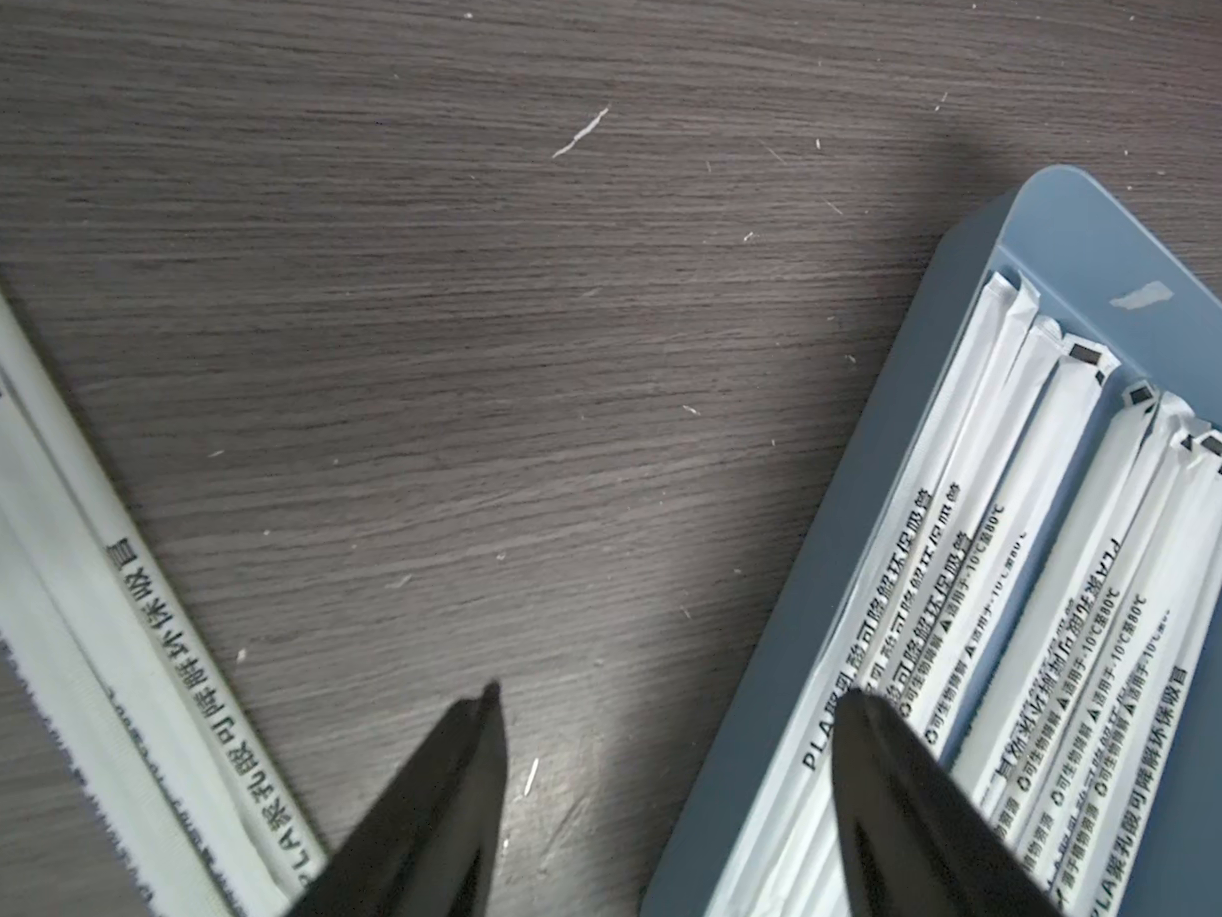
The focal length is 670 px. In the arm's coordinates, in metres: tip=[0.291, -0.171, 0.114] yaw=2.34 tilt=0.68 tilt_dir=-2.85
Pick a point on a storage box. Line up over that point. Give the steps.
Storage box: at (1132, 239)
Going straight down, the gripper lands at: (530, 602)
Offset right in the picture ≈ 0.187 m
Offset up in the picture ≈ 0.101 m
Picture right, in the arm's axes = (cos(yaw), sin(yaw)) = (cos(2.34), sin(2.34)) = (-0.696, 0.718)
Picture up, in the arm's axes = (-sin(yaw), cos(yaw)) = (-0.718, -0.696)
Move = offset right × picture right + offset up × picture up = 0.187 × (-0.696, 0.718) + 0.101 × (-0.718, -0.696) = (-0.203, 0.064) m
Goal = tip + move = (0.291, -0.171) + (-0.203, 0.064) = (0.088, -0.107) m
Distance to move = √((-0.203)² + 0.064²) = 0.213 m
Already lined up (within 0.02 m)? 0.213 ≥ 0.02, so no
